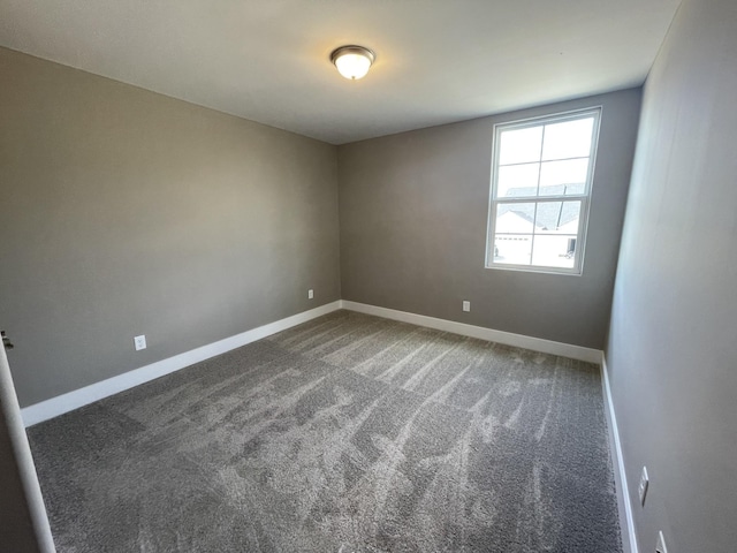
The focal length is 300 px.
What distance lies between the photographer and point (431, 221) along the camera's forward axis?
3.70m

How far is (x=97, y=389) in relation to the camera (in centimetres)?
238

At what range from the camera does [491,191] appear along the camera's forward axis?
3.25 meters

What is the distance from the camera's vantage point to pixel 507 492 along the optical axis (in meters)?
1.54

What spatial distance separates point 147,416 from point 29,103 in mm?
2249

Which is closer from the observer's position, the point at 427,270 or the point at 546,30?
the point at 546,30

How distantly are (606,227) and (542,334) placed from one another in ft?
3.90

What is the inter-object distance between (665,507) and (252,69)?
121 inches

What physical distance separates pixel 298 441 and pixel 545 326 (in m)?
2.65

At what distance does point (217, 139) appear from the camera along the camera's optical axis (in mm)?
2955

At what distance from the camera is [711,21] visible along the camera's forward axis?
106cm

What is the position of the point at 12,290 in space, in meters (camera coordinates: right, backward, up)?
(-2.36, -1.98, -0.10)

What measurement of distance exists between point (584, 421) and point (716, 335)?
1697 mm

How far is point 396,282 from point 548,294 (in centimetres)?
181

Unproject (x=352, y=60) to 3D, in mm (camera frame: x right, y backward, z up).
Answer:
(-99, -1899, 1373)

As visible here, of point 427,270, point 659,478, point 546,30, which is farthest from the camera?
point 427,270

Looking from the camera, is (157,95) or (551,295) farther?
(551,295)

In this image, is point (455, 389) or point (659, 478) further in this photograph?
point (455, 389)

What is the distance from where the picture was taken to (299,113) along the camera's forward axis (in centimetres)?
301

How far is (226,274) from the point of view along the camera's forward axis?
319cm

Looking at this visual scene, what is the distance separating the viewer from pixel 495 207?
327 cm

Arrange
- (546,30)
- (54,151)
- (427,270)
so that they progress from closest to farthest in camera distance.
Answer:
(546,30), (54,151), (427,270)

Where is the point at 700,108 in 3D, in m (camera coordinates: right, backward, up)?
(1.17, -1.05, 0.59)
